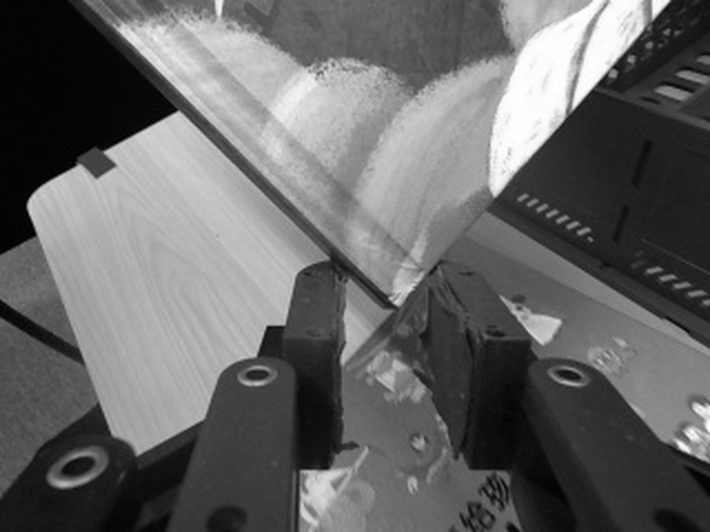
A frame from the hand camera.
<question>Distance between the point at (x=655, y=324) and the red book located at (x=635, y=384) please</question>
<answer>6.7 cm</answer>
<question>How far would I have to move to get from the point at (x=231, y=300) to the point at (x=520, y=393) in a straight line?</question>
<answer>23.5 cm</answer>
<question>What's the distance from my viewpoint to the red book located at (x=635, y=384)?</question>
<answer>17.8 cm</answer>
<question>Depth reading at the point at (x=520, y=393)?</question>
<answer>7.4 cm</answer>
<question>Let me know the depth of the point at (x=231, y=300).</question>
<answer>28.8 cm</answer>
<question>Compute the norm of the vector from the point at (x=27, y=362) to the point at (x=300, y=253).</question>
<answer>113.0 cm</answer>
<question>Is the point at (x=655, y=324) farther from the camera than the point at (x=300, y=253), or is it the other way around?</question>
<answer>the point at (x=300, y=253)</answer>
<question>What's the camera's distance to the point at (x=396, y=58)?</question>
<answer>11.2 cm</answer>
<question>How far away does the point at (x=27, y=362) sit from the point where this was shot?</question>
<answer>111.7 cm</answer>
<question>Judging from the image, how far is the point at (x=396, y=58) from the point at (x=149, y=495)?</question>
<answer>10.0 cm</answer>
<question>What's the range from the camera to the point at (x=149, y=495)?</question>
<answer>6.1 cm</answer>
